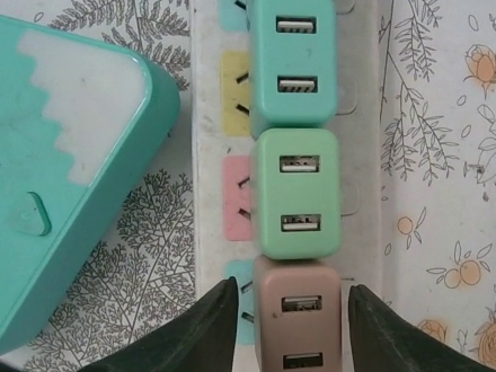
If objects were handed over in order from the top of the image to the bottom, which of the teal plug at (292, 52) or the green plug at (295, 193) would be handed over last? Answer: The green plug
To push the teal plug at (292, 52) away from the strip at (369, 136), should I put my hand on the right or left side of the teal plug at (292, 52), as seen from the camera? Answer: Right
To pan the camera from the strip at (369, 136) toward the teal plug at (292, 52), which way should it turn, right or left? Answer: Left
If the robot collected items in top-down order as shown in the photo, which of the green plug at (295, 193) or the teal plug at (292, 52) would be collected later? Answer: The green plug
